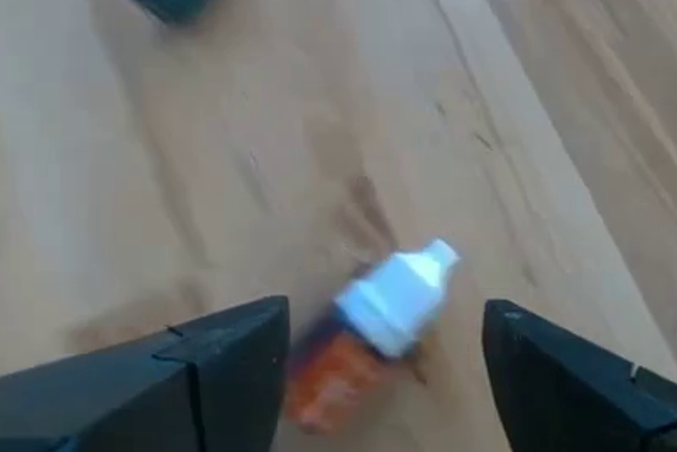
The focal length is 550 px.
Quick one: is the white cap at (390, 302) under 1 inch wide?
(A) Yes (B) No
-> (A)
What's the physical length of the white-tipped bottle at (368, 332)?
(A) 1.3 inches (B) 2.0 inches
-> (B)
How wide does the hand have to open to take the white-tipped bottle at (368, 332)?
-> 0.7 inches
Checking: how far is the white-tipped bottle at (368, 332) from my camera right now?
(A) 2.5 inches (B) 1.4 inches (C) 7.5 inches (D) 4.3 inches
-> (D)
